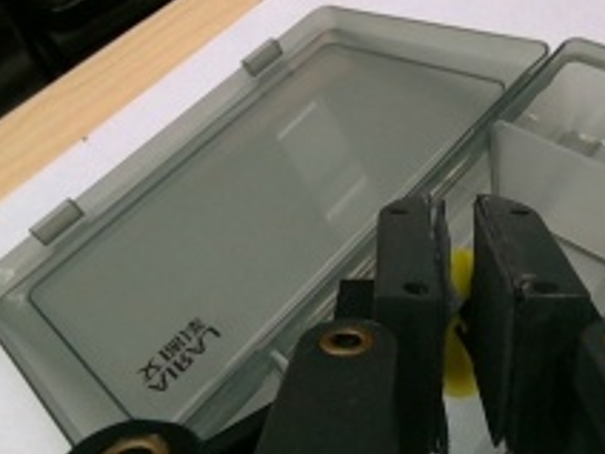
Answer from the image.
Work out whether point (186, 64) or point (172, 349) is the more distant one. Reply in plain English. -> That's point (186, 64).
Work out whether point (526, 9) or point (580, 429) is the more distant one. Reply in plain English. -> That's point (526, 9).
Work out whether point (349, 332) or point (489, 69) is the more distant one. Reply in plain English. -> That's point (489, 69).
From the camera, how far is point (64, 64)? Reply in plain English. -> The camera is 110.5 centimeters from point (64, 64).
What is the distance between point (489, 69) and point (526, 9), measured point to point? Reply in plain English. -> Around 7.1 centimeters, point to point.
